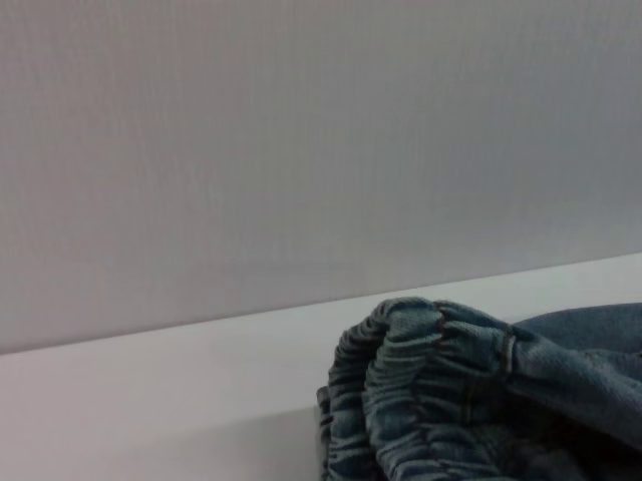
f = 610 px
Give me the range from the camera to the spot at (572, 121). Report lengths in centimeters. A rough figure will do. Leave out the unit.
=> 32
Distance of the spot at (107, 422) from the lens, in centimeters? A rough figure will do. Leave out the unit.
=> 27
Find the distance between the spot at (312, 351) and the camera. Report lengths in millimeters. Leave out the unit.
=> 312
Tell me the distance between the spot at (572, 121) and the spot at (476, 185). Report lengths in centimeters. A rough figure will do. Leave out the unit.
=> 6
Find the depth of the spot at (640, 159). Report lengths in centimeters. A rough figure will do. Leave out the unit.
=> 35
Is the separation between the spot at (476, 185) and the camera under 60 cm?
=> yes
